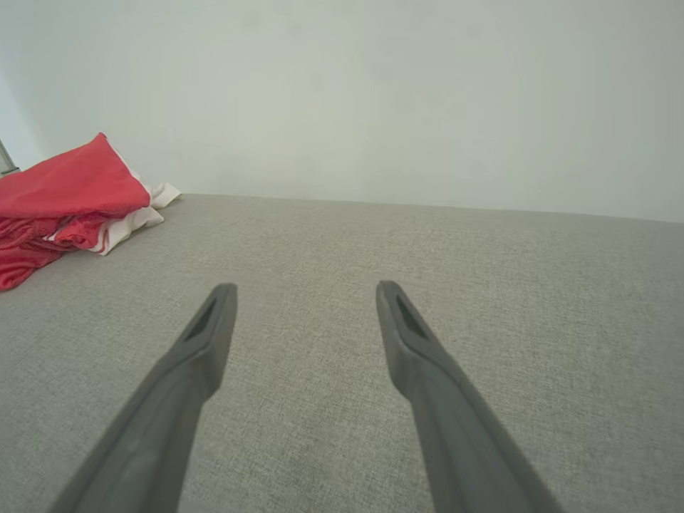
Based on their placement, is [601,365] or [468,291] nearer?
[601,365]

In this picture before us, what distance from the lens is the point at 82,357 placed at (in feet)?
0.79

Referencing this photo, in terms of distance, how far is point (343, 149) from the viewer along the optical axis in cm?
60.5

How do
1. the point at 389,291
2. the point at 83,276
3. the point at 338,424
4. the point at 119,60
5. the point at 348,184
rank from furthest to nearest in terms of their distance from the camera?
the point at 119,60
the point at 348,184
the point at 83,276
the point at 338,424
the point at 389,291

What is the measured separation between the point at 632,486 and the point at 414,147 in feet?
1.63

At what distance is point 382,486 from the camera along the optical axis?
15.0cm

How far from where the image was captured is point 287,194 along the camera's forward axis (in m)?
0.69

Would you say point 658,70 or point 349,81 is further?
point 349,81

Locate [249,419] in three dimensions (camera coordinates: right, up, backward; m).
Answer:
(-0.052, -0.091, -0.185)

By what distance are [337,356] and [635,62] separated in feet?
1.61

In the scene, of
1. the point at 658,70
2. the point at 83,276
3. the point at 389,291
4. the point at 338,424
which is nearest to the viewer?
the point at 389,291

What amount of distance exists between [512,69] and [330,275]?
0.39 meters

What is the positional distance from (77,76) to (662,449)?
1.08 meters

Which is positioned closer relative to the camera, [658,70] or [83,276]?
[83,276]

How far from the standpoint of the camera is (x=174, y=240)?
1.270 feet

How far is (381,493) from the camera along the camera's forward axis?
148 mm

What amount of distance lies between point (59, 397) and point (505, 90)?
0.58 meters

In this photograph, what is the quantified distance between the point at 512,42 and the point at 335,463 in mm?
516

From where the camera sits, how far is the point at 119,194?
0.40 metres

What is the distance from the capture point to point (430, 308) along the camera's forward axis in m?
0.24

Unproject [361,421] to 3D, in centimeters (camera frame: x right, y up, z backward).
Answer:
(1.1, -8.6, -17.6)

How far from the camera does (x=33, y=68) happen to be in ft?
2.63

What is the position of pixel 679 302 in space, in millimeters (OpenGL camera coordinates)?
(218, -30, -227)
